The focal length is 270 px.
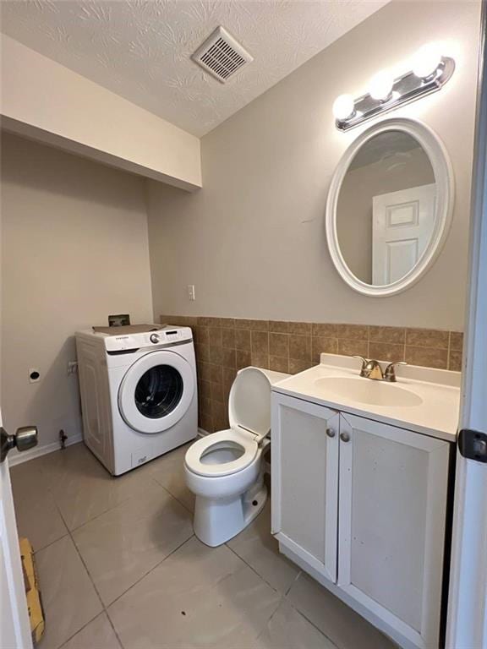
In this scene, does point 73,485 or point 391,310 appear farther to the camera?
point 73,485

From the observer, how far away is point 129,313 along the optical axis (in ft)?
8.34

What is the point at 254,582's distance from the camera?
114 centimetres

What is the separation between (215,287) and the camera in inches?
80.3

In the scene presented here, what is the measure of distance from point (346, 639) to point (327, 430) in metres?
0.73

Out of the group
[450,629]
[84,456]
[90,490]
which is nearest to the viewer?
[450,629]

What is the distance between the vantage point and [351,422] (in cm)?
92

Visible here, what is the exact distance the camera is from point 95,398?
6.27ft

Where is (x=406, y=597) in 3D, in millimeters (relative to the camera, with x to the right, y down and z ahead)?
(516, 868, 852)

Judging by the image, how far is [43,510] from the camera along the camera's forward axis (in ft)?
5.12

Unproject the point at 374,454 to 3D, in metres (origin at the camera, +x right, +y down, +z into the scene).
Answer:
(0.43, 0.42, 0.88)

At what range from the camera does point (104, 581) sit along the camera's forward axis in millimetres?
1155

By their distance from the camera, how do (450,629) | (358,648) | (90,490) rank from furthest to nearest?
(90,490) → (358,648) → (450,629)

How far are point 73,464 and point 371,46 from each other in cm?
302

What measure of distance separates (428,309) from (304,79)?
4.41 feet

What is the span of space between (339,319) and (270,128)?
1.20m

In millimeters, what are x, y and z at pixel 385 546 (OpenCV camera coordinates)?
(466, 730, 883)

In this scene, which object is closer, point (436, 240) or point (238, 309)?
point (436, 240)

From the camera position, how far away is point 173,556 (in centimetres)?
127

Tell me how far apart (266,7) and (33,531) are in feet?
8.93

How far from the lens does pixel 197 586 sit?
1133mm

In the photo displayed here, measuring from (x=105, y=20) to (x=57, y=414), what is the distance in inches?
96.1
